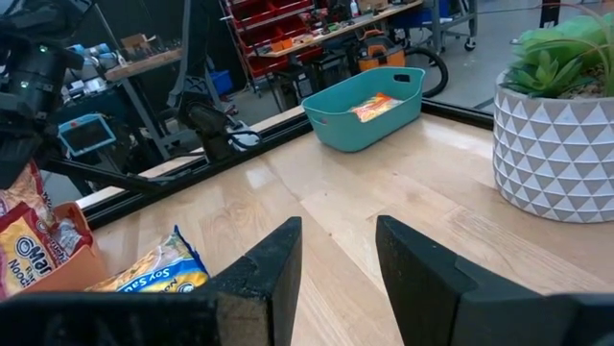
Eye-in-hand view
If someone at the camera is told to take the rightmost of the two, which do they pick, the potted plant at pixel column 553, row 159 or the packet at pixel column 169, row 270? The potted plant
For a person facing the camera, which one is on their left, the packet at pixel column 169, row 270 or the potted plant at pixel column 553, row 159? The potted plant
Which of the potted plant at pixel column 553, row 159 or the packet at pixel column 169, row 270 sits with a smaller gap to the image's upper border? The potted plant
